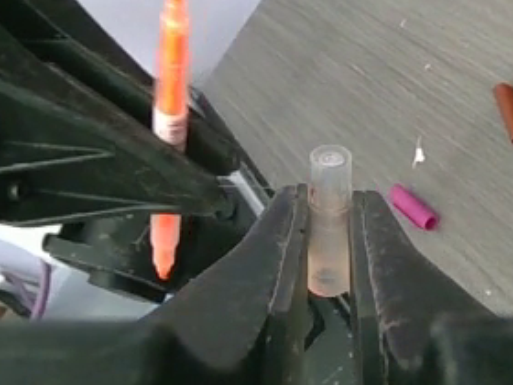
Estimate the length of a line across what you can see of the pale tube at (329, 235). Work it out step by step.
True size ≈ 3.1 cm
Edges: (329, 145), (329, 296)
Apparent size = 296 - 145 = 151 px
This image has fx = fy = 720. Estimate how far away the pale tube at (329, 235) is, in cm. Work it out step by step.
Depth = focal length × true size / apparent size = 720 × 3.1 / 151 = 14.8 cm
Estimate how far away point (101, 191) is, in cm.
23.7
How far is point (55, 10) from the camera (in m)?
0.231
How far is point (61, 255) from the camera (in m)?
0.446
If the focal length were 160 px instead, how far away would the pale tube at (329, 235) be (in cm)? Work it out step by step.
Depth = focal length × true size / apparent size = 160 × 3.1 / 151 = 3.3 cm
